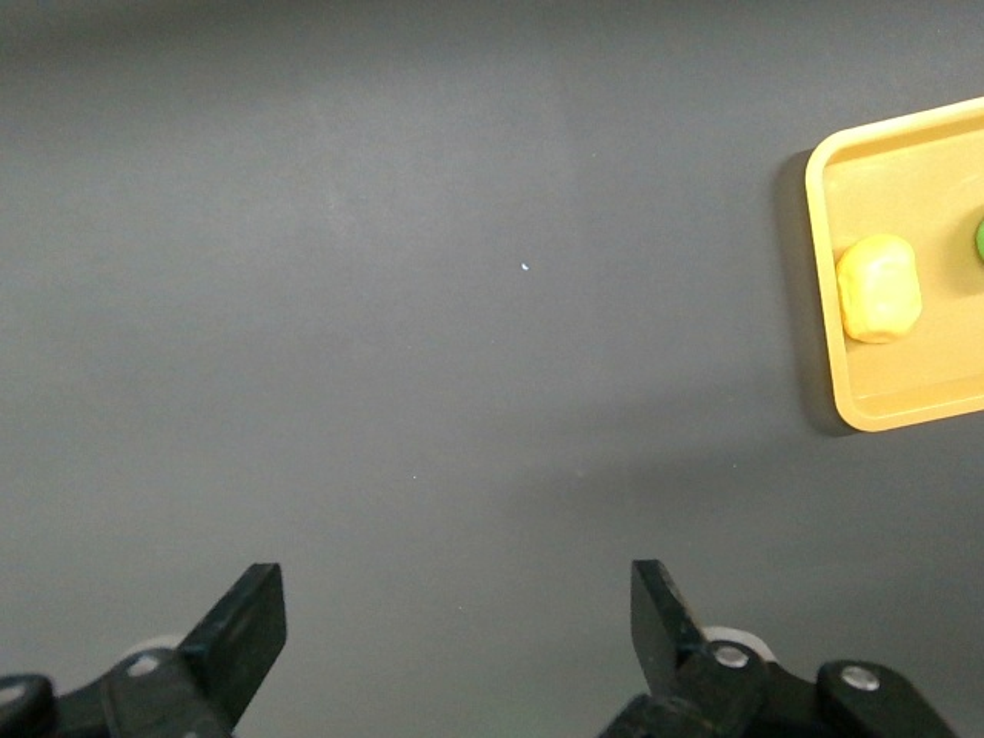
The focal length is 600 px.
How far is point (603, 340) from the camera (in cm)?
54.7
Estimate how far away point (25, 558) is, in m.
0.597
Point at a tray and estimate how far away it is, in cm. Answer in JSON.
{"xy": [923, 394], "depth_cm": 54.1}
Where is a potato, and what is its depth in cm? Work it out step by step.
Location: (877, 288)
Edge pixels: (870, 237), (887, 341)
Size in the image = sqrt((887 - 870)^2 + (341 - 237)^2) = 105 px
True size: about 8.9 cm
Distance = focal length * true size / size in the image = 600 * 8.9 / 105 = 50.9 cm
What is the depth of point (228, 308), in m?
0.550
